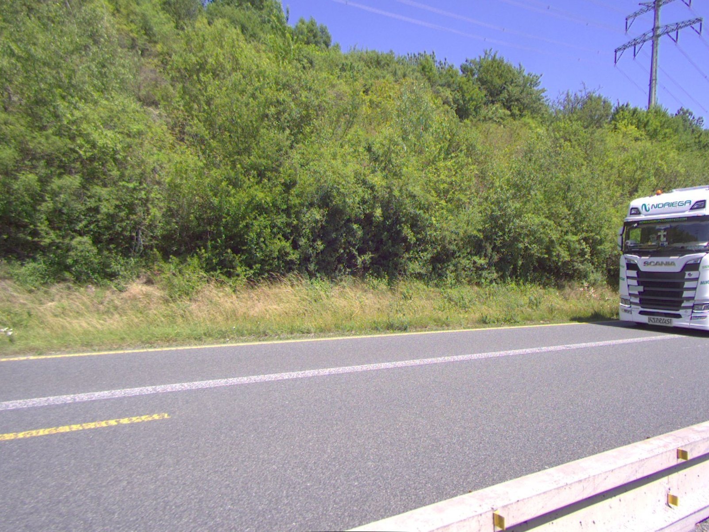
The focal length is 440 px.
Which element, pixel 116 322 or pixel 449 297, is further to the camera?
pixel 449 297

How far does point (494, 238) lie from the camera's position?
16.9 metres

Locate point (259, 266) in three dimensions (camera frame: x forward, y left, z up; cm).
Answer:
(1270, 278, -1)

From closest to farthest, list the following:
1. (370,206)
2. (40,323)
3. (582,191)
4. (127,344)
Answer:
(127,344), (40,323), (370,206), (582,191)

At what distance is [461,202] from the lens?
19244 mm

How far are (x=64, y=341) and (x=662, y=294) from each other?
1478cm

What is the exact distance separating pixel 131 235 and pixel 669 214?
15.3 metres

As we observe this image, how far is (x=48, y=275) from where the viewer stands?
10.2 metres

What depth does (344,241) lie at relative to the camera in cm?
1396

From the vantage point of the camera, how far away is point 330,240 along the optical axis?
45.3 feet

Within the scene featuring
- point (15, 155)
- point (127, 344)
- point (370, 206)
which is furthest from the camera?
point (370, 206)

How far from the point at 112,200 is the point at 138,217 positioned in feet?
6.55

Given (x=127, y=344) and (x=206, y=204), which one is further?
(x=206, y=204)

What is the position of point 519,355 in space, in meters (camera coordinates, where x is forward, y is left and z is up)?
(7.54, -2.86, -1.49)

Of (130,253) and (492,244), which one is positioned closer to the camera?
(130,253)

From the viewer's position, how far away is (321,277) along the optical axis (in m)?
13.6

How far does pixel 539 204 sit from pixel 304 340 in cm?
1325

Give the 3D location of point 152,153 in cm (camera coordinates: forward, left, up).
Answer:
(1112, 512, 275)

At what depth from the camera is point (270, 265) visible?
12.7 meters

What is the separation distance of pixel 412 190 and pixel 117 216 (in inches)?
333

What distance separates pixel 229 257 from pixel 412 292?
5894 mm

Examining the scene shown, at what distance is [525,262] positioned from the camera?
18567 mm

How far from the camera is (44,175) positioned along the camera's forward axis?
33.9ft
